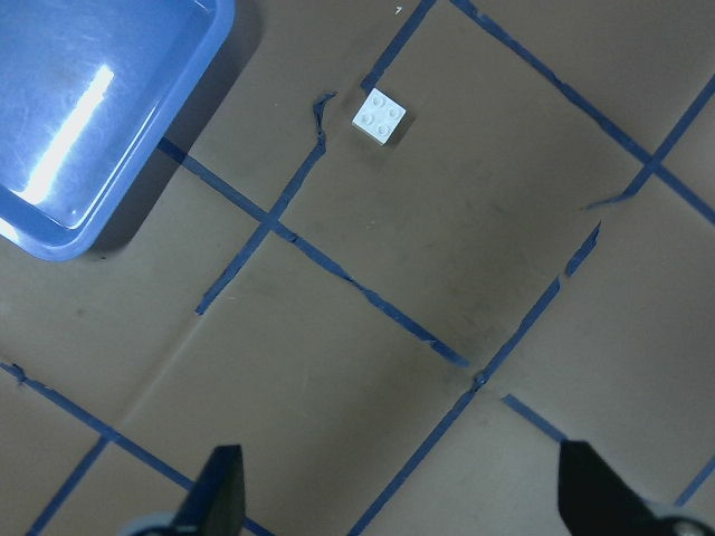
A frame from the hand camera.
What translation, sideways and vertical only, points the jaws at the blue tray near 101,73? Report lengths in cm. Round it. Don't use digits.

Left twenty-two centimetres, up nineteen centimetres

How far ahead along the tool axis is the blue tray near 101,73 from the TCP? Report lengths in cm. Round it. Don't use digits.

Twenty-eight centimetres

